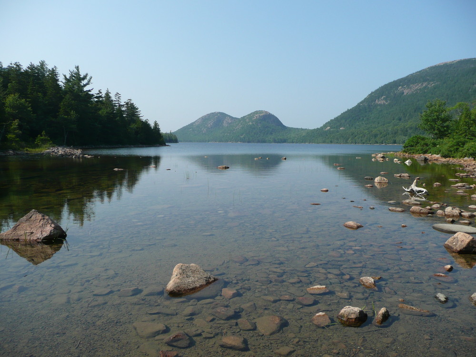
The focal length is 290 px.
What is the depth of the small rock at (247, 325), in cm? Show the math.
Endpoints: (237, 324), (255, 325)
Physical span ≈ 39.3 cm
Span in pixels = √((255 − 237)² + (325 − 324)²) = 18 px
Depth = focal length × physical span ÷ span in pixels = 290 × 39.3 ÷ 18 = 633.2 cm
